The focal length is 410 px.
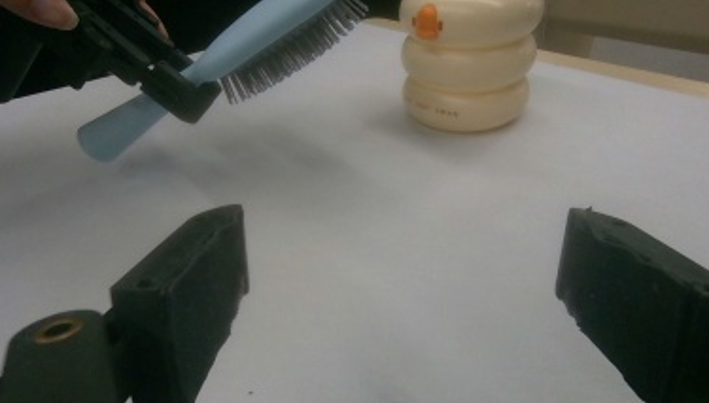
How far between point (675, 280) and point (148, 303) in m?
0.08

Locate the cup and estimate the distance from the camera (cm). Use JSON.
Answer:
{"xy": [471, 48], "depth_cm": 27.8}

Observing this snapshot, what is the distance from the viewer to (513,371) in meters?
0.17

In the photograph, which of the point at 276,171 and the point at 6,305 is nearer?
the point at 6,305

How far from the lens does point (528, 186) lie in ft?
0.86

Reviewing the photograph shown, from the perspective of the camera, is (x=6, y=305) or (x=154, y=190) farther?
(x=154, y=190)

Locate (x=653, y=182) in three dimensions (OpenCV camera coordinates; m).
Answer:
(0.191, -0.012, 0.256)

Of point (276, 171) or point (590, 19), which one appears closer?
point (276, 171)

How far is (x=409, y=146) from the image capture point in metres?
0.31

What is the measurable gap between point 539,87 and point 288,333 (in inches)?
12.65

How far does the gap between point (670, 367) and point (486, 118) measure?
10.23 inches

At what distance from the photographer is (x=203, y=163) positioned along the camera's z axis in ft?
1.03

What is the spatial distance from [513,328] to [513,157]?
145 millimetres

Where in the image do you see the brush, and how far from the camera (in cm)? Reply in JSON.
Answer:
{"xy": [276, 23], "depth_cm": 23.3}

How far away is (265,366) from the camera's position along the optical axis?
17.7cm

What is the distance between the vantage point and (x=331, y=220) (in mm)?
249

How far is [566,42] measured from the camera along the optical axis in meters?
1.70

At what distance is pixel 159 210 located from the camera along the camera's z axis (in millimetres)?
270

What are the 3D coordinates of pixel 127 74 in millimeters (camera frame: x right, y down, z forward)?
(-133, -74, 242)
